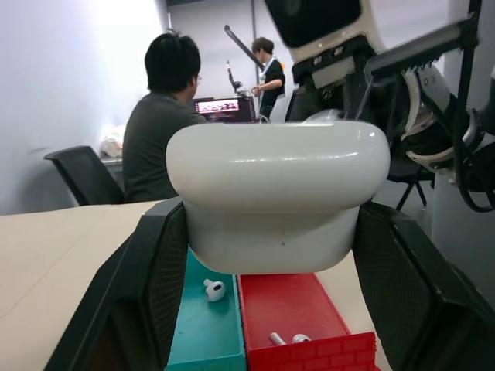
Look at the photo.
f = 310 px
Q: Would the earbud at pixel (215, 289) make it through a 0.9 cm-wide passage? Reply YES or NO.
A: NO
